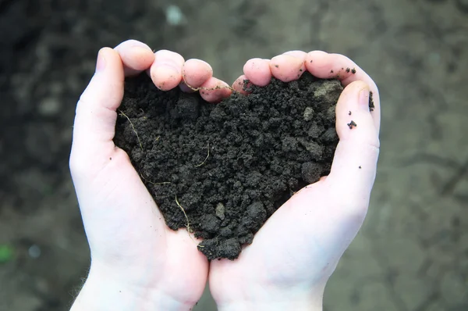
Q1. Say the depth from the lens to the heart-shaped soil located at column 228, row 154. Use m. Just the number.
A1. 0.293

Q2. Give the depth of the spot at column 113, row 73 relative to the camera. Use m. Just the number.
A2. 0.283

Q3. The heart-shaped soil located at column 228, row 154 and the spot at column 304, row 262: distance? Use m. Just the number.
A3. 0.068

